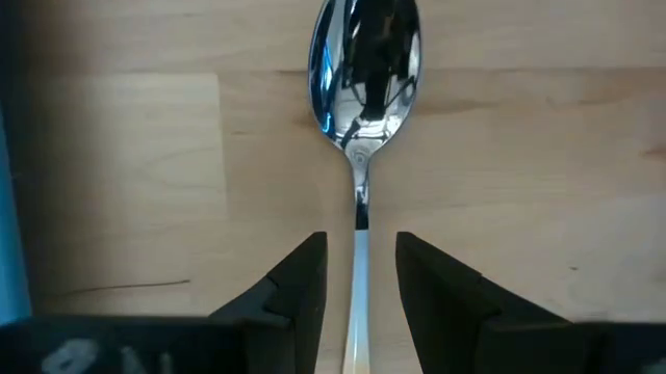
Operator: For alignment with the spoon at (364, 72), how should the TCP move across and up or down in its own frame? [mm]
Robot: 1 mm left and 53 mm up
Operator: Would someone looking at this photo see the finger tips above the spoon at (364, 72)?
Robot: No
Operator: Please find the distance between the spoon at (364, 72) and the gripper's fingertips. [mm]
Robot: Roughly 54 mm
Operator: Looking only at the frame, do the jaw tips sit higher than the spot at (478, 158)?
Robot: No
